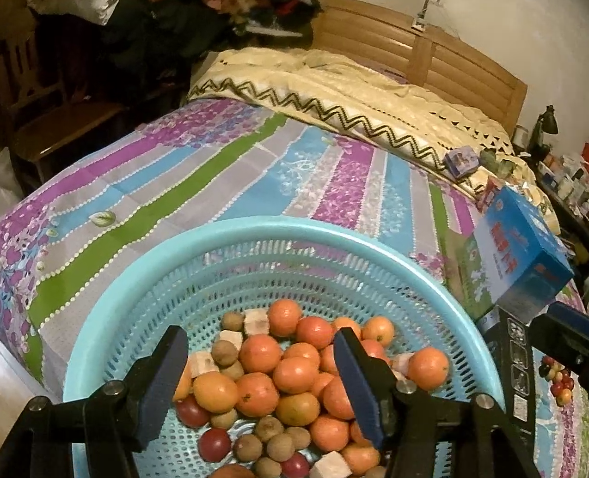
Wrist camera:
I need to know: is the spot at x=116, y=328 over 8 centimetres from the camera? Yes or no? yes
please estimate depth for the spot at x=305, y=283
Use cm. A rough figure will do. 31 centimetres
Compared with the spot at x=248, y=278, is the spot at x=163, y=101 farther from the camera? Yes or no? yes
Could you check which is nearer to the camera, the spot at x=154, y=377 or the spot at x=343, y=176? the spot at x=154, y=377
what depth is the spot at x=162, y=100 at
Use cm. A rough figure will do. 102 centimetres
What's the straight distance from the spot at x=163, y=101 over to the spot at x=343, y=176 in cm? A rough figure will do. 91 centimetres
